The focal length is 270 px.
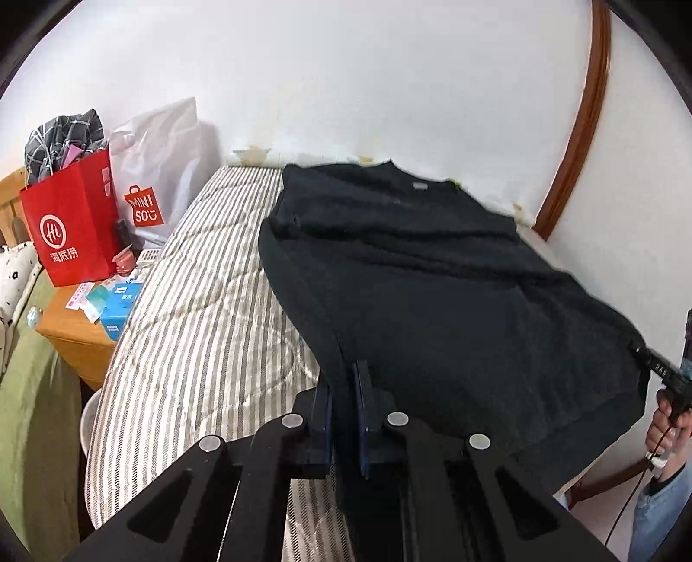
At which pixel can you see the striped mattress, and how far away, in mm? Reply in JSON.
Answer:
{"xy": [194, 303], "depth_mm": 230}

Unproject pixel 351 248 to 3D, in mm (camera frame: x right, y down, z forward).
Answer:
(12, -54, 290)

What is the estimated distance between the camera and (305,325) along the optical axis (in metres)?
0.154

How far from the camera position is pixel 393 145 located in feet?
1.800

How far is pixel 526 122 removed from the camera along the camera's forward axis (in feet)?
1.605

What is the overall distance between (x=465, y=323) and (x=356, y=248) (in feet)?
0.467

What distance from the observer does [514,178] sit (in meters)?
0.619

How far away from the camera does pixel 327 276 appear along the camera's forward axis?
0.801ft

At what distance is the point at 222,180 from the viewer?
1.437ft

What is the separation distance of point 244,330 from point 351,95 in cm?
53.7

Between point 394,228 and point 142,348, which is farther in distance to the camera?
point 394,228

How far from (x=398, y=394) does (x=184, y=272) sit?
0.247 meters

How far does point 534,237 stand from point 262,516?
85.6 centimetres

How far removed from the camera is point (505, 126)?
1.663ft

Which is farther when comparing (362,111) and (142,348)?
(362,111)

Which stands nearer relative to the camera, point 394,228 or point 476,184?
point 394,228

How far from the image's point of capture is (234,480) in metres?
0.063

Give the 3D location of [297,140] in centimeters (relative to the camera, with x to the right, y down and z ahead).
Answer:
(-9.7, -35.4, 51.6)
